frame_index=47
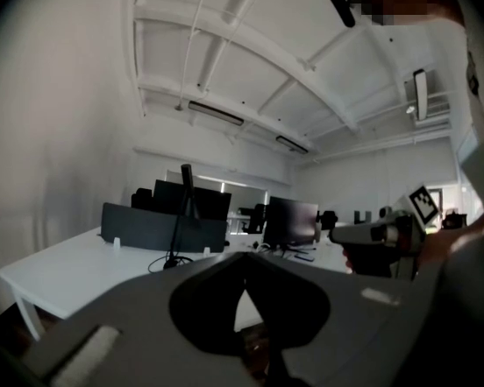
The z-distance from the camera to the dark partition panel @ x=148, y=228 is 0.72 m.
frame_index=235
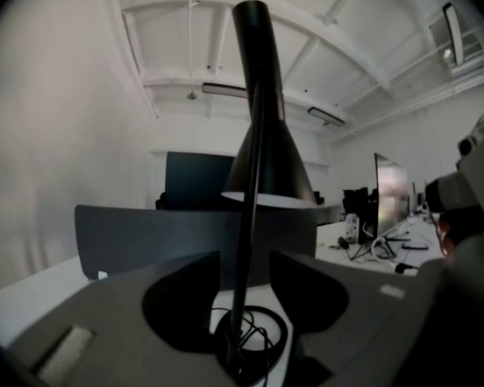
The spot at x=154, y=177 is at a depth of 2.80 m.
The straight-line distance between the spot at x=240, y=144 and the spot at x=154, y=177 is 2.33 m.
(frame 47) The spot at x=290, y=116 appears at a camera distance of 3.09 m.
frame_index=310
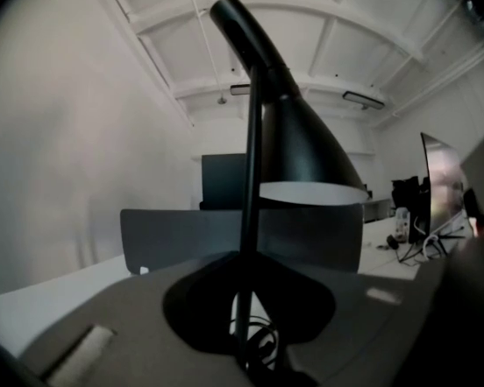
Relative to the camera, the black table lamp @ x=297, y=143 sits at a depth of 0.11 m.
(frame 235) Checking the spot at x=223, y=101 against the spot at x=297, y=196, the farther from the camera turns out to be the spot at x=223, y=101.
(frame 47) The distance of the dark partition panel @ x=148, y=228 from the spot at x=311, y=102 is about 3.63 m.
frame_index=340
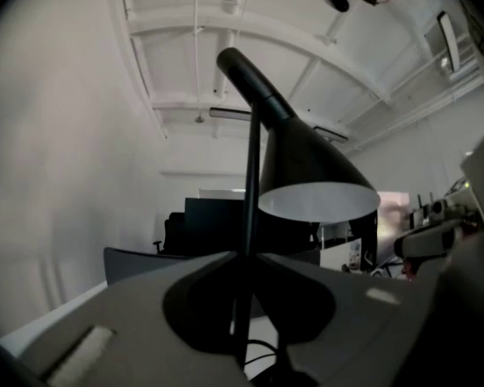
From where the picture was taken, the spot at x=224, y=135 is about 3.62 m away.
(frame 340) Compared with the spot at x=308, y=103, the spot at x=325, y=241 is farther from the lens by 1.05 m.
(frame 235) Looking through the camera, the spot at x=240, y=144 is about 3.42 m away.
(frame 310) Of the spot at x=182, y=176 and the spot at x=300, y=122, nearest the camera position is the spot at x=300, y=122.
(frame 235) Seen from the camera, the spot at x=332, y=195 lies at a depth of 3.96 m.
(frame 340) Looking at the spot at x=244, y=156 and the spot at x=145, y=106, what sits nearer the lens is the spot at x=145, y=106.
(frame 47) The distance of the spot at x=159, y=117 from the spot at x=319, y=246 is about 4.66 m.
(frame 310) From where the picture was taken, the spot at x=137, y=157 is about 1.41 m away.
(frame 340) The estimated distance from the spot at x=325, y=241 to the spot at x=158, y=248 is 4.32 m.
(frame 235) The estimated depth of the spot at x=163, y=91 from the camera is 2.27 m.
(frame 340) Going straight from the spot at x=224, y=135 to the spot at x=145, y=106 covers 2.17 m.
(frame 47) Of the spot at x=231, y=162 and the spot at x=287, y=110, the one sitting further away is the spot at x=231, y=162.
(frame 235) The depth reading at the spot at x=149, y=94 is 2.15 m.
